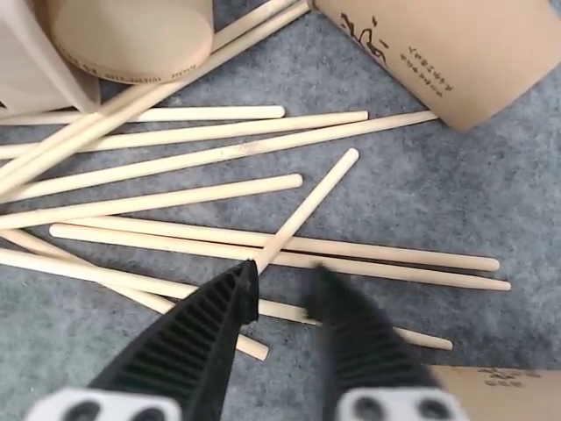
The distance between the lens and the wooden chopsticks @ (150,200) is 0.164 m.
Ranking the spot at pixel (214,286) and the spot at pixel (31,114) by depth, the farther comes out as the spot at pixel (31,114).
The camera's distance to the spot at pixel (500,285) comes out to 0.172 m.
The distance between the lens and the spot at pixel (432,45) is 0.149 m.
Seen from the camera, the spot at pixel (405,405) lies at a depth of 0.074 m.
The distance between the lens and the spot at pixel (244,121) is 0.180 m.
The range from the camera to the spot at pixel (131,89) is 0.168 m.
